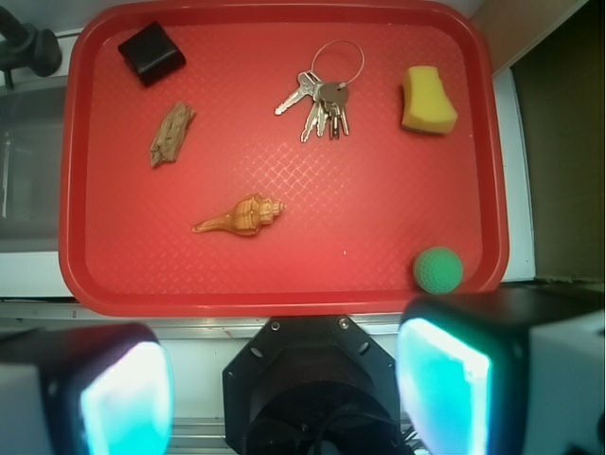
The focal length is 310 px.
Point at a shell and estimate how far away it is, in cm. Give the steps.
Pixel: (241, 216)
Edges: (233, 208), (247, 235)
Size in the image = sqrt((247 - 233)**2 + (235 - 208)**2) = 30 px
Real size ~ 2.5 cm
Distance = focal length * real size / size in the image = 310 * 2.5 / 30 = 25.8 cm
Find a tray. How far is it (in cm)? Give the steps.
Pixel: (77, 238)
Edges: (63, 159), (500, 155)
Size in the image = sqrt((500 - 63)**2 + (159 - 155)**2) = 437 px
Real size ~ 39.8 cm
Distance = focal length * real size / size in the image = 310 * 39.8 / 437 = 28.2 cm
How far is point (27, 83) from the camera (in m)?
0.29
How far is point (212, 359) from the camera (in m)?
0.28
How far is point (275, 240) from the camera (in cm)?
28.1
